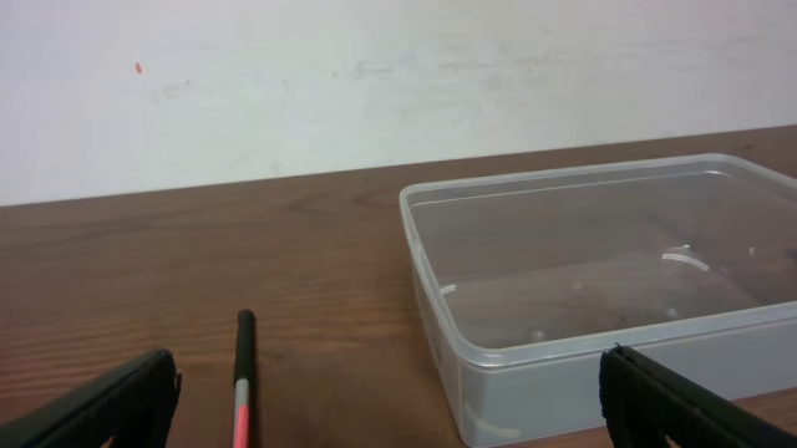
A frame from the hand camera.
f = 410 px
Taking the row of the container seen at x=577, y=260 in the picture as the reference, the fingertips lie below it.
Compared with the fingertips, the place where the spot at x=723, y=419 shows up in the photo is lower.
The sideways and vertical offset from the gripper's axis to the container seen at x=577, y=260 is 176 millimetres to the right and 138 millimetres down.
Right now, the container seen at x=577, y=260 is 357 millimetres from the gripper tips.
